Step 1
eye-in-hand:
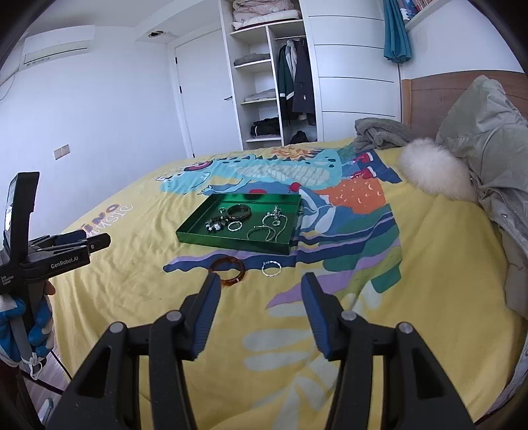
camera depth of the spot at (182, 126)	2.47 m
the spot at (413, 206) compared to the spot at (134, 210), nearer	The spot at (413, 206)
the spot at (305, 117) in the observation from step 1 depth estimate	1.69 m
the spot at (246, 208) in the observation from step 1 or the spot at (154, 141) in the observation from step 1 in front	The spot at (246, 208) in the observation from step 1
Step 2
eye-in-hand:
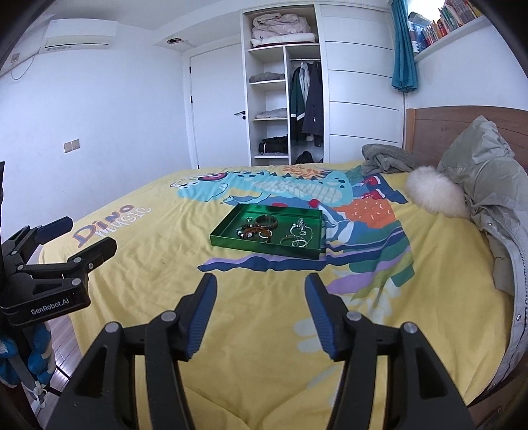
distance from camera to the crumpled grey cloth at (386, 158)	0.82 m
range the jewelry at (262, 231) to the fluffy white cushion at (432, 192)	0.54 m
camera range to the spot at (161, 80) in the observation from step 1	1.96 m
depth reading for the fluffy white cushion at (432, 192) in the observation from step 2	0.42 m
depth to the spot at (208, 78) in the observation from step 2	2.12 m
